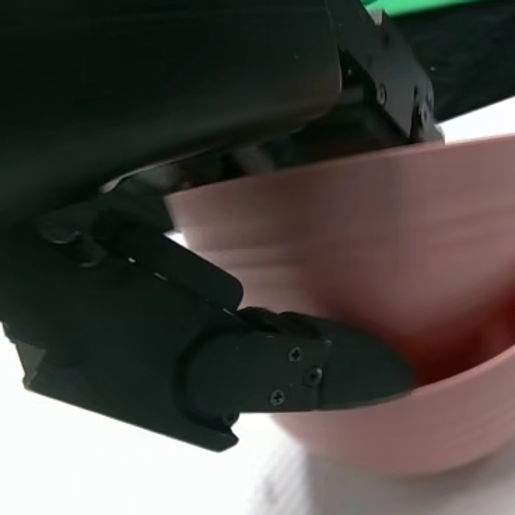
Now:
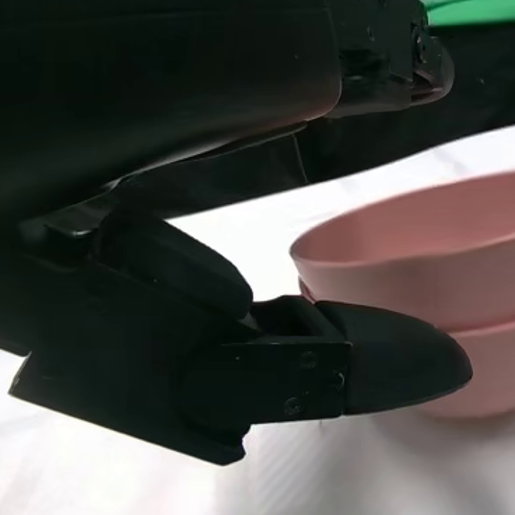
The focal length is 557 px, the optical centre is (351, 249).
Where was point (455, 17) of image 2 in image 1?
[400, 6]
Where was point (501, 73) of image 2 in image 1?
[452, 59]
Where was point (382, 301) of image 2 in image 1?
hidden
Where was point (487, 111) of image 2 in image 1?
[442, 99]
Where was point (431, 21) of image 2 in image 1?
[374, 13]
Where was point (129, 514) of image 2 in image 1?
out of view
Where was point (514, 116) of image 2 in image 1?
[470, 102]
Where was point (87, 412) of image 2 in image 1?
on the gripper
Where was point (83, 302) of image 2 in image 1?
on the gripper
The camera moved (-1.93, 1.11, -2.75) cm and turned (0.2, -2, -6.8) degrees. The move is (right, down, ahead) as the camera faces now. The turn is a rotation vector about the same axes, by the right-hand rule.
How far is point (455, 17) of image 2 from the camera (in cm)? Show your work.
Match in image 1: (400, 6)
Lens distortion: small
Without the rotation = (400, 6) rotated by (-0.2, 2, 6.8) degrees = (448, 16)
Shift in x = 448 - 455 = -7 px, too small to triangulate
Depth by eye ~ 82.1 cm
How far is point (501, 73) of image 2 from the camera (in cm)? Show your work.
Match in image 1: (452, 59)
Lens distortion: small
Without the rotation = (452, 59) rotated by (-0.2, 2, 6.8) degrees = (494, 74)
Shift in x = 494 - 501 = -7 px, too small to triangulate
Depth by eye ~ 85.3 cm
